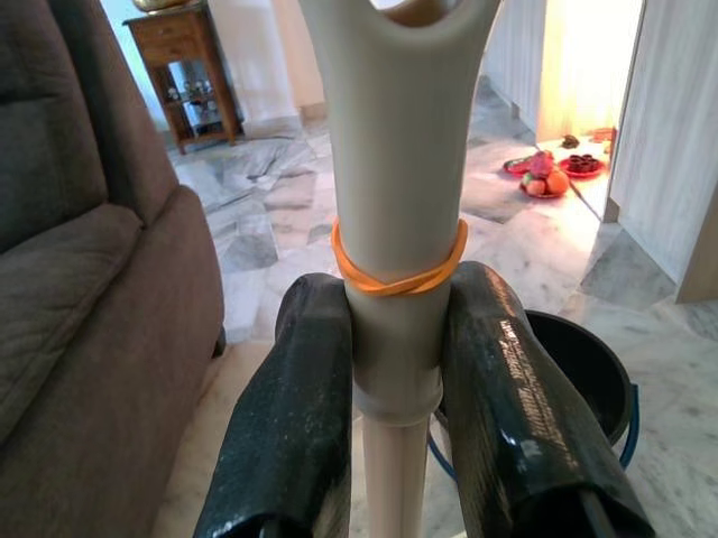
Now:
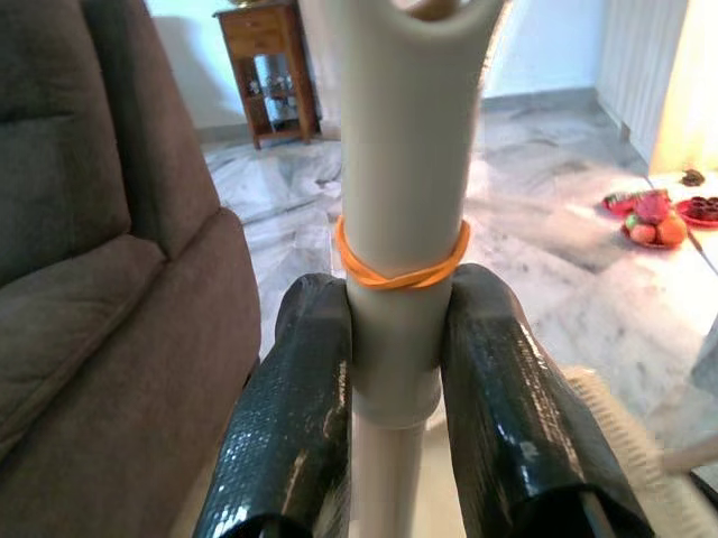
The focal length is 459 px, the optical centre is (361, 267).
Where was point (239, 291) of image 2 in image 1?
[206, 257]
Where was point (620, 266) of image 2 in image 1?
[522, 215]
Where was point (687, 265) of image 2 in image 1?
[571, 207]
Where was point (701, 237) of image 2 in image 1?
[579, 185]
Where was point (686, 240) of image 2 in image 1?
[568, 189]
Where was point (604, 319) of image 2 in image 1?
[513, 256]
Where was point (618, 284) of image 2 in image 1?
[521, 229]
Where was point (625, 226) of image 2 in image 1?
[522, 184]
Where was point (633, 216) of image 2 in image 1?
[527, 175]
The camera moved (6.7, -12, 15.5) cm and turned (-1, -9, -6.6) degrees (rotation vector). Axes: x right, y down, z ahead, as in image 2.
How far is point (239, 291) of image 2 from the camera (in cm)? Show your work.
Match in image 1: (206, 257)
Lens distortion: small
Corrected for the turn = (206, 257) rotated by (1, 9, 6.6) degrees = (285, 236)
Parallax in y = 236 − 291 = -55 px
Pixels from centre = 236 − 267 = -31 px
Depth = (focal length × move down − pixels from centre × move ahead) ÷ parallax = (459 × (-12) − (-31) × 15.5) ÷ (-55) = (-5508 − (-480.5)) ÷ (-55) = -5027.5 ÷ (-55) = 91.4 cm
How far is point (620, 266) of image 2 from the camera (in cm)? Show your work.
Match in image 1: (522, 215)
Lens distortion: small
Corrected for the turn = (522, 215) rotated by (1, 9, 6.6) degrees = (615, 227)
Parallax in y = 227 − 266 = -39 px
Pixels from centre = 227 − 267 = -40 px
Depth = (focal length × move down − pixels from centre × move ahead) ÷ parallax = (459 × (-12) − (-40) × 15.5) ÷ (-39) = (-5508 − (-620)) ÷ (-39) = -4888 ÷ (-39) = 125.3 cm
